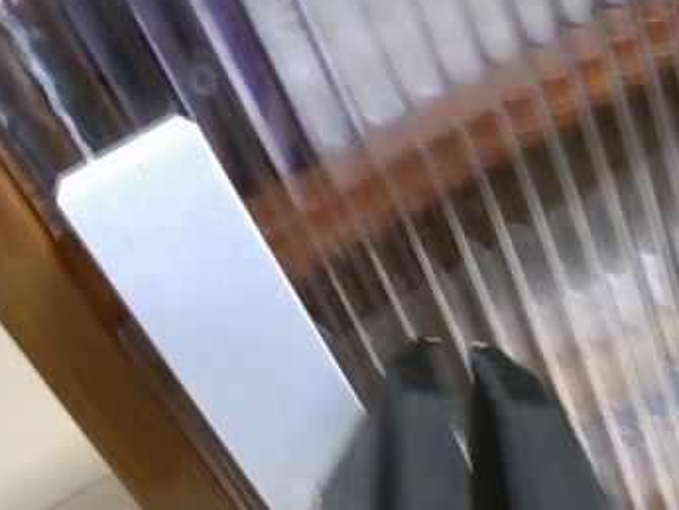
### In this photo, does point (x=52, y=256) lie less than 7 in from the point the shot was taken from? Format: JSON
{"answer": true}

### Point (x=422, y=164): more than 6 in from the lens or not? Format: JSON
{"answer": false}

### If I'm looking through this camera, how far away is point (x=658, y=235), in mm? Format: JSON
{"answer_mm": 139}

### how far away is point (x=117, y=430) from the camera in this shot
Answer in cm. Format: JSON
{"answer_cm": 10.3}

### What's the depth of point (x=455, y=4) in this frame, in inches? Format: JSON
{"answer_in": 4.4}

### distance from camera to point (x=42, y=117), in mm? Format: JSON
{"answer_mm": 97}

